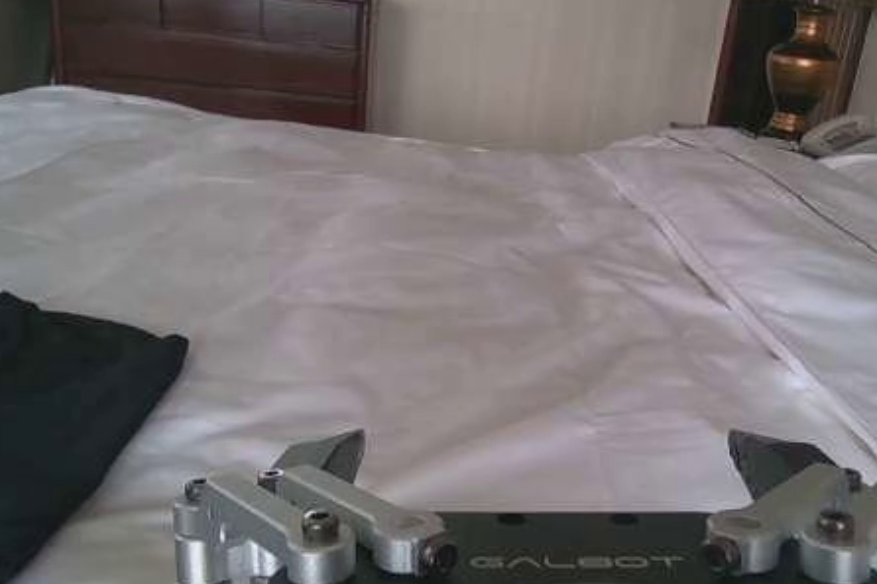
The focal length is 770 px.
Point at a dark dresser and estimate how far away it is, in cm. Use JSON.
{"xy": [256, 46], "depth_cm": 290.0}
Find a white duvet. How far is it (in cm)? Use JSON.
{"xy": [545, 331], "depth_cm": 71.8}
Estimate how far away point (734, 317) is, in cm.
79.4
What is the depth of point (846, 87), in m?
2.456
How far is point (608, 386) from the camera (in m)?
0.628
